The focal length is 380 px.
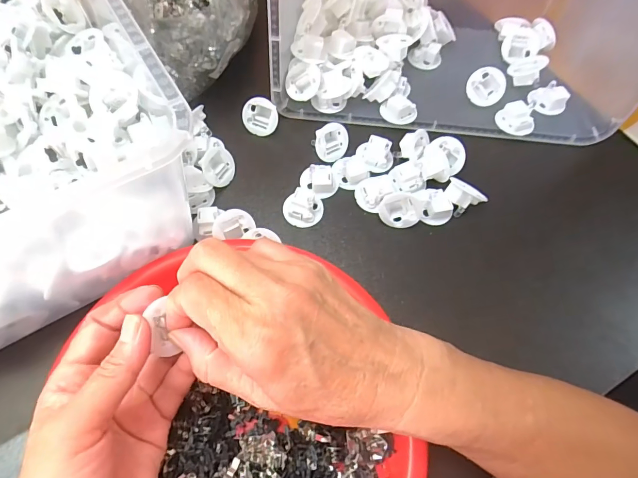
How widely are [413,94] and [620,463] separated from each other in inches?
12.40

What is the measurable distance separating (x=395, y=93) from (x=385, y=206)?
11.4cm

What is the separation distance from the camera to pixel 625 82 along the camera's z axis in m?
0.33

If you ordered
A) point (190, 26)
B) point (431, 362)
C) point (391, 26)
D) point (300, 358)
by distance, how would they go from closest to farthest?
point (300, 358)
point (431, 362)
point (190, 26)
point (391, 26)

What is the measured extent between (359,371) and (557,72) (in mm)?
373

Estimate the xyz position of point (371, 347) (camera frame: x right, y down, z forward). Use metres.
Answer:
(0.025, 0.052, 0.186)

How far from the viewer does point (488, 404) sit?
0.20 m

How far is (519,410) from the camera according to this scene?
20.3 cm

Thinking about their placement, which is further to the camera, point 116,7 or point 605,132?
point 605,132

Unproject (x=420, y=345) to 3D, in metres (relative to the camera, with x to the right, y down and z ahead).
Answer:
(0.051, 0.055, 0.200)

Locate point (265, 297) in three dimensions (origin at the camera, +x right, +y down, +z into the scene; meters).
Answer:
(-0.024, 0.026, 0.168)

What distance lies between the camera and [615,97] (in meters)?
0.34

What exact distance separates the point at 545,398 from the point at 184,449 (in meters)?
0.21

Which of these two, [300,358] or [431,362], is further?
[431,362]

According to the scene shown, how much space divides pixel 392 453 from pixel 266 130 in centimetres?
27.2

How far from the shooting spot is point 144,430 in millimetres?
204

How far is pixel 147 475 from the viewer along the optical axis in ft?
0.63

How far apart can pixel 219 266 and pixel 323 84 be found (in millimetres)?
227

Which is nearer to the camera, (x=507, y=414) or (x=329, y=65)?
(x=507, y=414)

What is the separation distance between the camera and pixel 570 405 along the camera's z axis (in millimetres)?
217

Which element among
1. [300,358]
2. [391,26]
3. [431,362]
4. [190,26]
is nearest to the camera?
[300,358]

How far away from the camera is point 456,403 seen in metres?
0.19

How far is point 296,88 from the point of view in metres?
0.34
